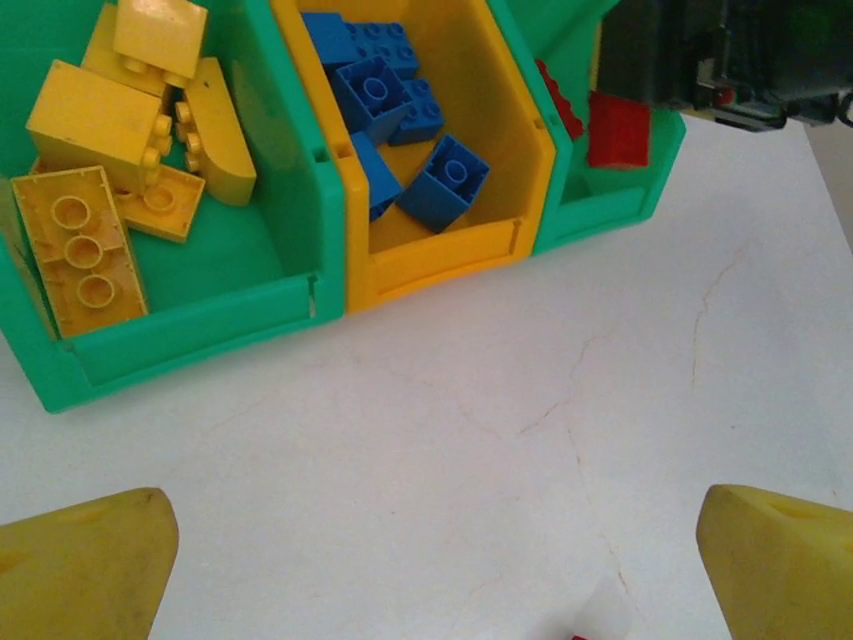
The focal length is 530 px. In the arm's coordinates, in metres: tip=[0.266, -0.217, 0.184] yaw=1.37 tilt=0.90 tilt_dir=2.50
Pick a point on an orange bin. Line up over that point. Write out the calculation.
Orange bin: pixel (440, 254)
Going straight down, the gripper lands at: (259, 509)
Error right in the image ≈ 0.068 m
Error up in the image ≈ 0.120 m
Image right, in the arm's axes = (cos(yaw), sin(yaw)) = (cos(1.37), sin(1.37)) = (0.199, 0.980)
Image up, in the arm's axes = (-sin(yaw), cos(yaw)) = (-0.980, 0.199)
Move = error right × image right + error up × image up = 0.068 × (0.199, 0.980) + 0.120 × (-0.980, 0.199) = (-0.104, 0.091) m
Target = tip + move = (0.266, -0.217) + (-0.104, 0.091) = (0.162, -0.126) m
Length of the move = √((-0.104)² + 0.091²) = 0.138 m
Lined up already (within 0.02 m)? 0.138 ≥ 0.02, so no
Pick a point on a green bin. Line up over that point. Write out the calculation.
Green bin: pixel (200, 340)
Going straight down, the gripper lands at: (259, 509)
Error right in the image ≈ -0.036 m
Error up in the image ≈ 0.064 m
Image right, in the arm's axes = (cos(yaw), sin(yaw)) = (cos(1.37), sin(1.37)) = (0.199, 0.980)
Image up, in the arm's axes = (-sin(yaw), cos(yaw)) = (-0.980, 0.199)
Move = error right × image right + error up × image up = -0.036 × (0.199, 0.980) + 0.064 × (-0.980, 0.199) = (-0.070, -0.023) m
Target = tip + move = (0.266, -0.217) + (-0.070, -0.023) = (0.196, -0.240) m
Length of the move = √((-0.070)² + (-0.023)²) = 0.074 m
Lined up already (within 0.02 m)? 0.074 ≥ 0.02, so no
